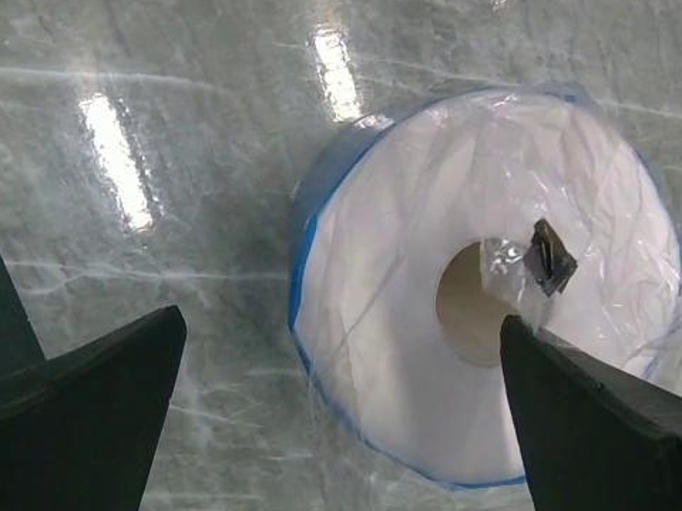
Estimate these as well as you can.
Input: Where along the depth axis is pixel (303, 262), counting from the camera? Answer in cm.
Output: 14.4
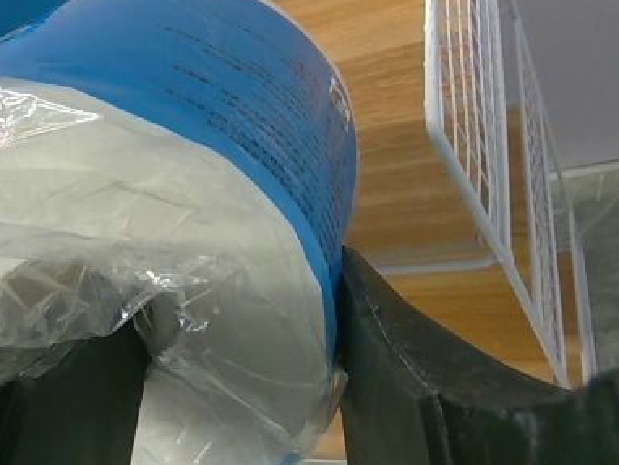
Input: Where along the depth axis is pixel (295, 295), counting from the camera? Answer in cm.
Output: 11.4
